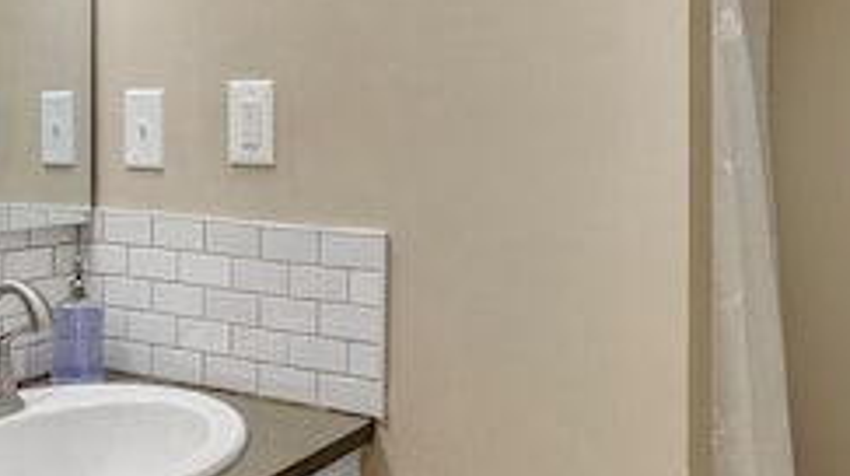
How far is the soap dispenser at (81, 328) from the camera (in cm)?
159.0
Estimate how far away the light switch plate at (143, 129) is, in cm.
164.3
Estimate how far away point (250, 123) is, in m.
1.52
